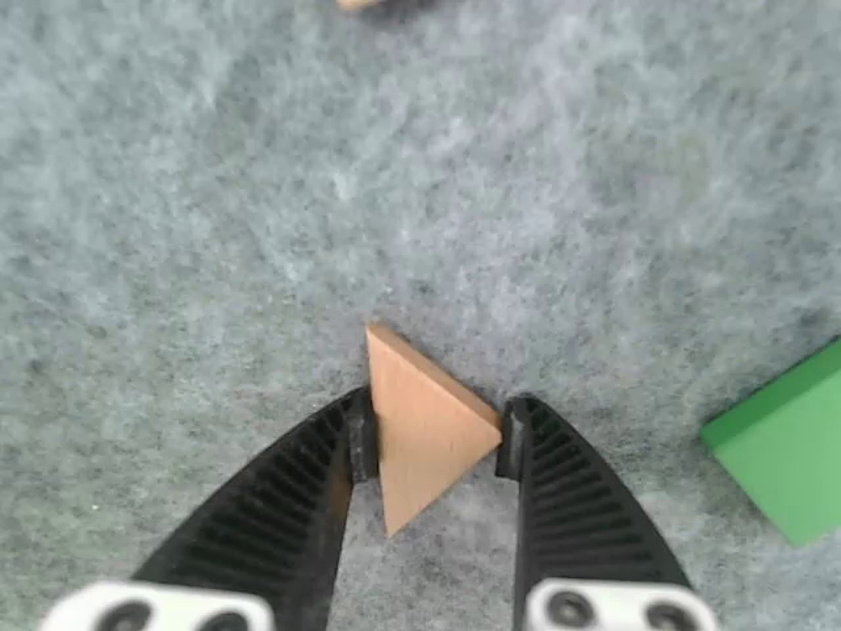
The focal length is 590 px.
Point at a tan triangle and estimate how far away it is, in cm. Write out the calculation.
Location: (414, 418)
Opposite edges: (377, 429), (500, 416)
Apparent span = √((500 - 377)² + (429 - 416)²) = 124 px
Physical span ≈ 2.4 cm
Distance = focal length × physical span / apparent span = 590 × 2.4 / 124 = 11.4 cm
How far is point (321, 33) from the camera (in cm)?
9.2
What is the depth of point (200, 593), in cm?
7.3
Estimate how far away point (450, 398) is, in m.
0.110
